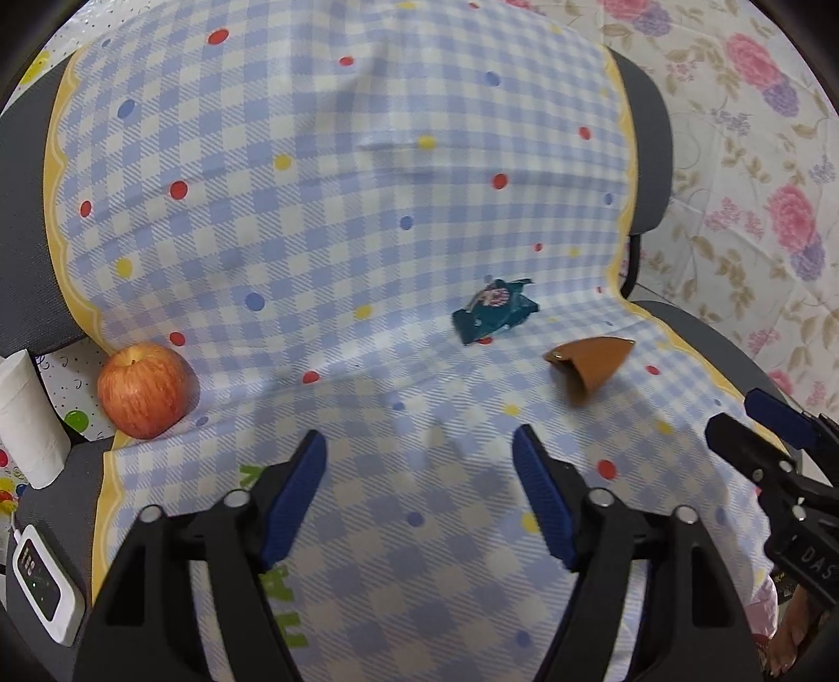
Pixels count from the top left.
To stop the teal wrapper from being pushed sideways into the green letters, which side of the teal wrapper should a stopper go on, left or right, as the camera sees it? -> left
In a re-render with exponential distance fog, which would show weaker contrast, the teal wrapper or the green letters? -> the teal wrapper
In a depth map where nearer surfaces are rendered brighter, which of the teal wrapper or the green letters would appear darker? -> the teal wrapper
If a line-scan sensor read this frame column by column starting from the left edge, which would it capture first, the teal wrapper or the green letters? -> the green letters
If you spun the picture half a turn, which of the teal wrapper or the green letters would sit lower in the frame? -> the teal wrapper
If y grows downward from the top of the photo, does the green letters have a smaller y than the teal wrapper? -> no
